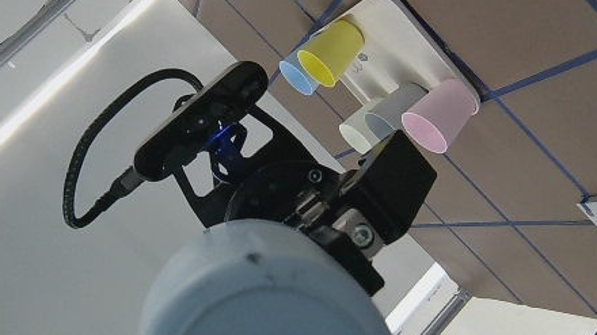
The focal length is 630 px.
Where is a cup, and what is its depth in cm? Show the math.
Position in the image: (329, 52)
Endpoints: (309, 74), (356, 27)
Span in the image = sqrt((356 - 309)**2 + (74 - 27)**2) = 66 px
Actual span ~ 10.0 cm
Distance = focal length * actual span / span in the image = 630 * 10.0 / 66 = 95.5 cm
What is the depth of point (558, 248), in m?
1.024
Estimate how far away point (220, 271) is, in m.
0.158
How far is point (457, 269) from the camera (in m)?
1.471
